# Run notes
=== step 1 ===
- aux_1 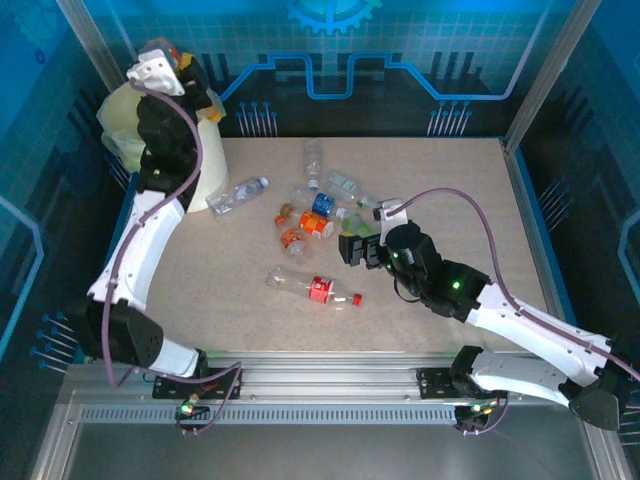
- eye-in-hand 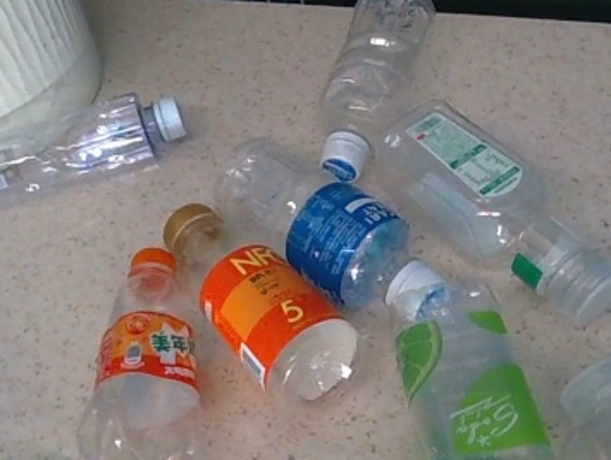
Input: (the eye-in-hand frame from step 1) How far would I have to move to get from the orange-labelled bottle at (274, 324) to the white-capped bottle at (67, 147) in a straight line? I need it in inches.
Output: 10.3 in
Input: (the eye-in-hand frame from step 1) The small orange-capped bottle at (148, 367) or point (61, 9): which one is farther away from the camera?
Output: Point (61, 9)
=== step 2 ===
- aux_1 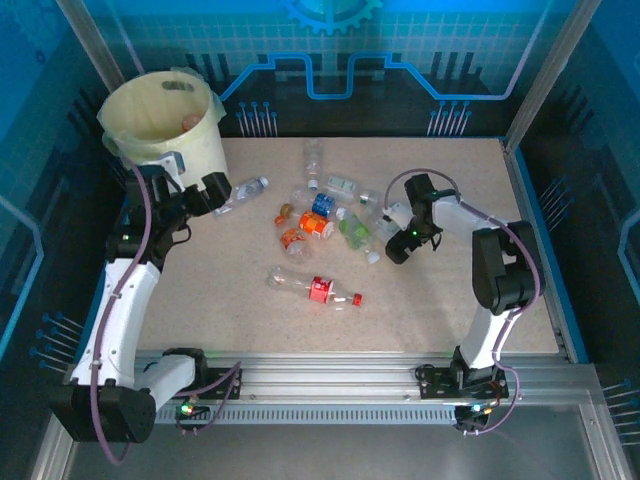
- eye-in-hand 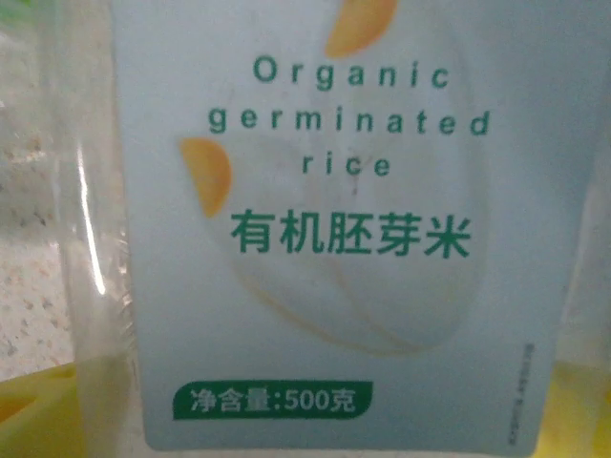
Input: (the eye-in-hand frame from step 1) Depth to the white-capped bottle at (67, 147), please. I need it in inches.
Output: 20.2 in
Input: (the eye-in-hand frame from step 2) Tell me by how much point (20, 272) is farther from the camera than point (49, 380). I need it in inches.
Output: 1.2 in
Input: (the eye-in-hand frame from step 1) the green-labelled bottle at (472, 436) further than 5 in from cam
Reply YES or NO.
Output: YES
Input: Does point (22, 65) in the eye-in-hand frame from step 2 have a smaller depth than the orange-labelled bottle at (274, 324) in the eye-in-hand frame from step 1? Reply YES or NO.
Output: YES
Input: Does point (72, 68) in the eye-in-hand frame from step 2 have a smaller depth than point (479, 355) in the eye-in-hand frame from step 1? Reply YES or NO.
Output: YES
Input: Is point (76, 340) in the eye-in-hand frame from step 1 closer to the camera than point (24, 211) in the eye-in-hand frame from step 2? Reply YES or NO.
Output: NO
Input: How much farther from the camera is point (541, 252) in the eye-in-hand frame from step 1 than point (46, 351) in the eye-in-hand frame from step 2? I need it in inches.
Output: 10.4 in
